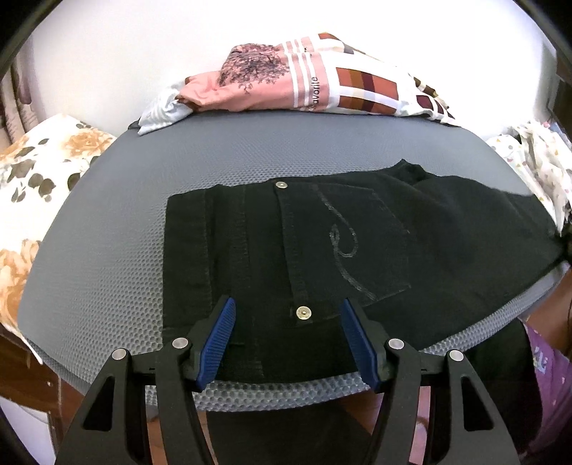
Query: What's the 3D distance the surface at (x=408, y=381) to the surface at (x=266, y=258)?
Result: ~12.9 centimetres
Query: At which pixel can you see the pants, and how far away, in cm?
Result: (x=357, y=258), 17.3 centimetres
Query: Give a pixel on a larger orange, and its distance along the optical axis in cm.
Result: There isn't a larger orange in this view.
